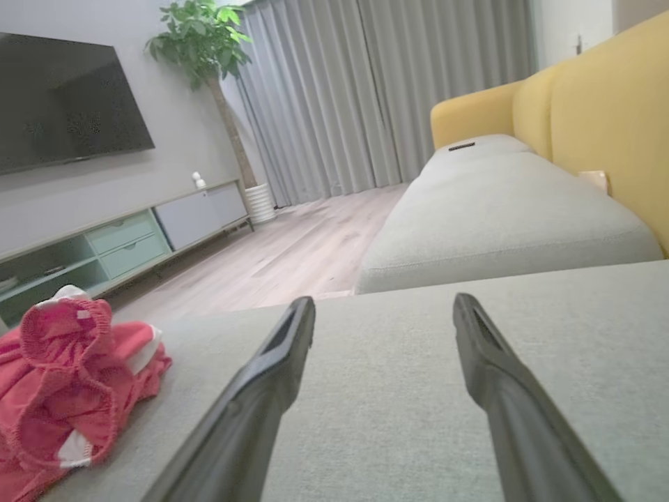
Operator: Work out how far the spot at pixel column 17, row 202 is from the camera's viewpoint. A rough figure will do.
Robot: The camera is 209 centimetres from the spot at pixel column 17, row 202.
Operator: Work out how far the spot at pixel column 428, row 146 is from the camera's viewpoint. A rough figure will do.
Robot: The camera is 365 centimetres from the spot at pixel column 428, row 146.
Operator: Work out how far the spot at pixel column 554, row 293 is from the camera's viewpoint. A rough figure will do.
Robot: The camera is 33 centimetres from the spot at pixel column 554, row 293.
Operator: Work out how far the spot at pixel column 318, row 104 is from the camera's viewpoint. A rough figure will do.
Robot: The camera is 389 centimetres from the spot at pixel column 318, row 104.
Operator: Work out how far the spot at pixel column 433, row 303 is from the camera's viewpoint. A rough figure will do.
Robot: The camera is 39 centimetres from the spot at pixel column 433, row 303.
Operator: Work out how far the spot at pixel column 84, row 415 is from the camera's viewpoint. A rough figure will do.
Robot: The camera is 32 centimetres from the spot at pixel column 84, row 415.
